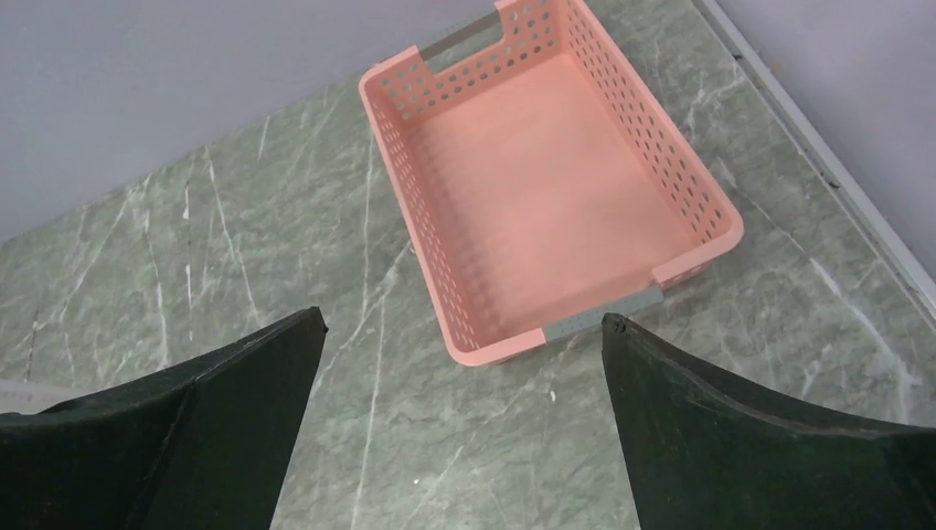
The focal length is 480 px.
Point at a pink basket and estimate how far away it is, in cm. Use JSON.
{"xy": [464, 318], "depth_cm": 37.4}
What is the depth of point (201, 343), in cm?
49.3
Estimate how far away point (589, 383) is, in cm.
37.2
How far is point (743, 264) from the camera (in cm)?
37.2
